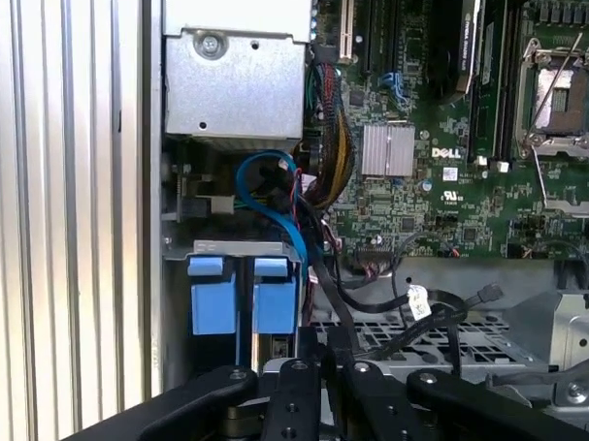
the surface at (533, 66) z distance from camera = 0.328 meters.
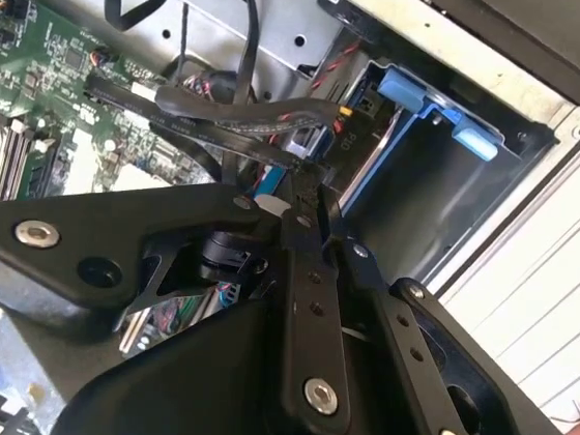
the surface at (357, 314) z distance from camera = 0.100 meters.
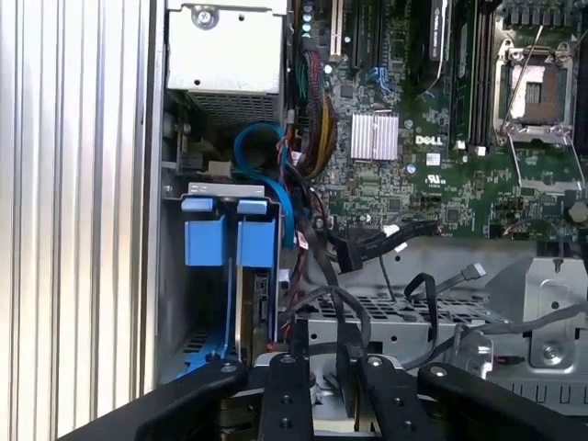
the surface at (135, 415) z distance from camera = 0.084 meters.
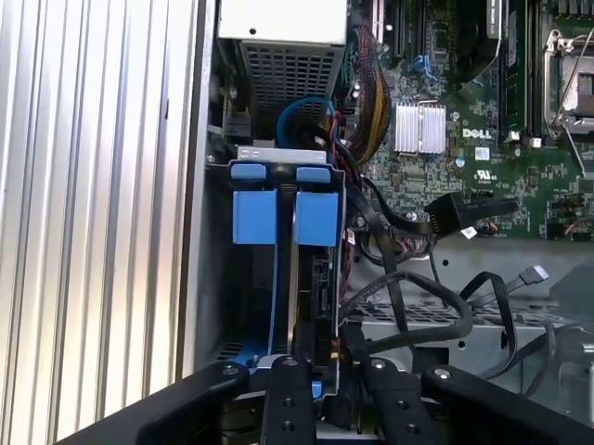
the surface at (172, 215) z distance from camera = 0.336 meters.
